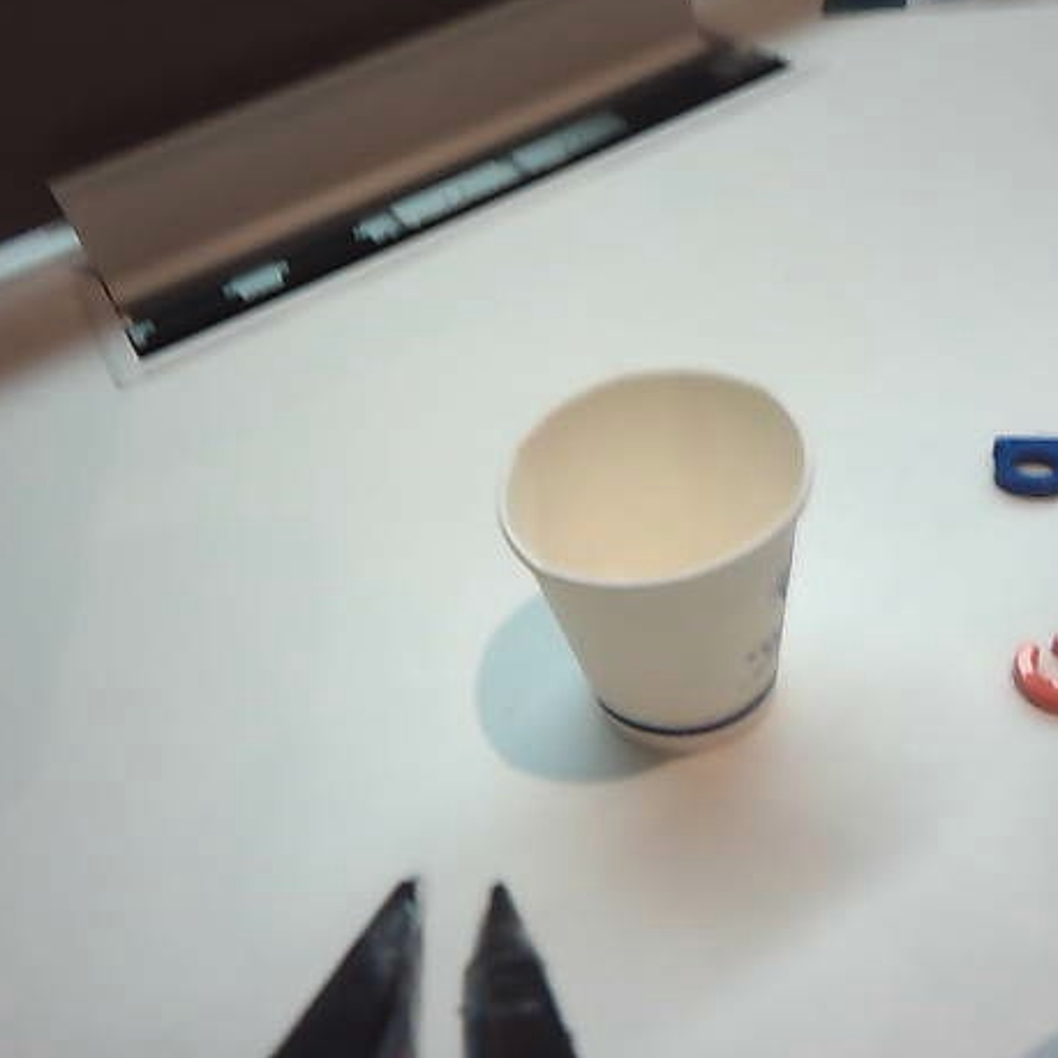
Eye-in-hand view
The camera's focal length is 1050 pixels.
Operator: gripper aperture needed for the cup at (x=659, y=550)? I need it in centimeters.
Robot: 6.5 cm
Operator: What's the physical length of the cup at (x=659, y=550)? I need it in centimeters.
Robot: 9.4 cm
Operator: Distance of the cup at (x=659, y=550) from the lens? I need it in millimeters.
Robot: 294 mm
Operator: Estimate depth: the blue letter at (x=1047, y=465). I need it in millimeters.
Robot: 330 mm
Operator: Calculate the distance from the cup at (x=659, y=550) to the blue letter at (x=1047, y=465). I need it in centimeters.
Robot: 13.3 cm
